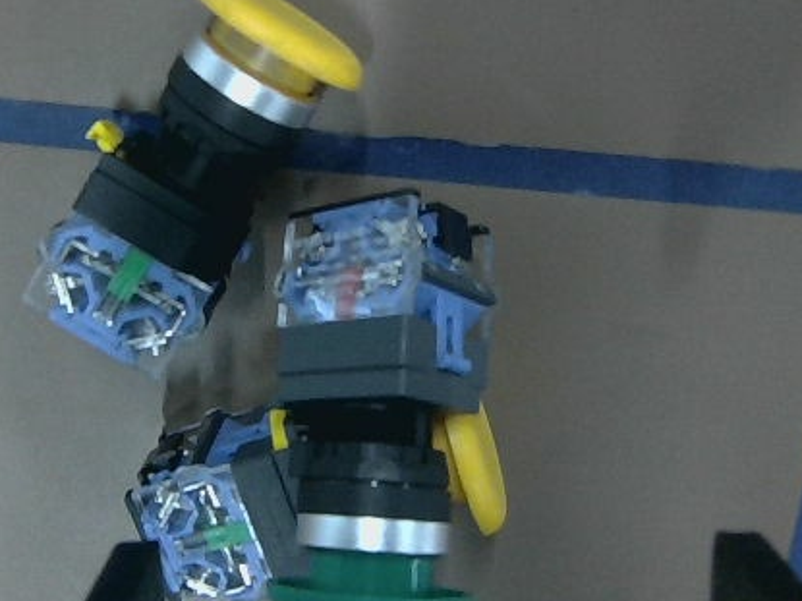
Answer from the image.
[INFO] Tool tip up/down in camera frame to the yellow cap at (x=254, y=10): Up
[INFO] required lateral move for the yellow cap at (x=254, y=10): Left
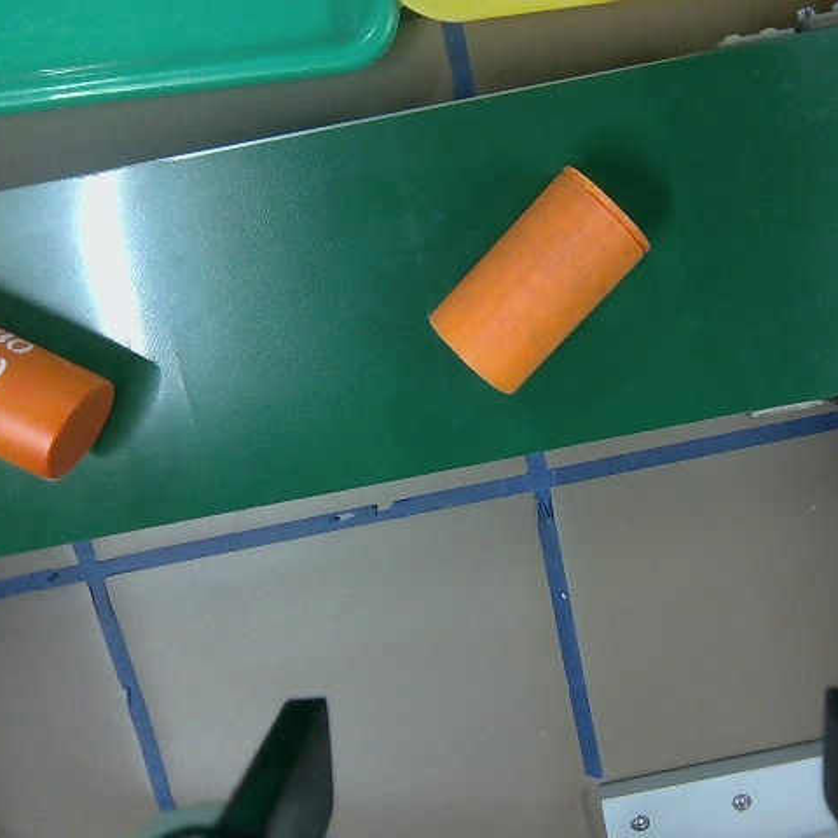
[INFO] Tool tip up/down in camera frame to the plain orange cylinder at (x=568, y=252): Up
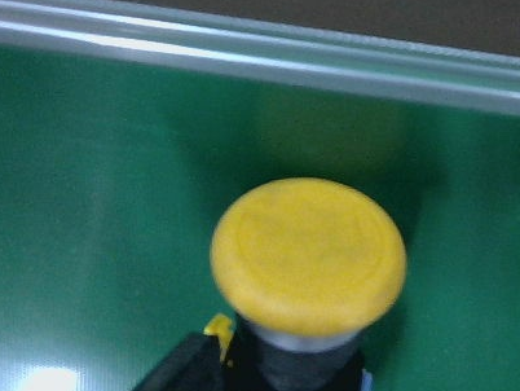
[INFO] Tool tip up/down in camera frame to the yellow cap: Up
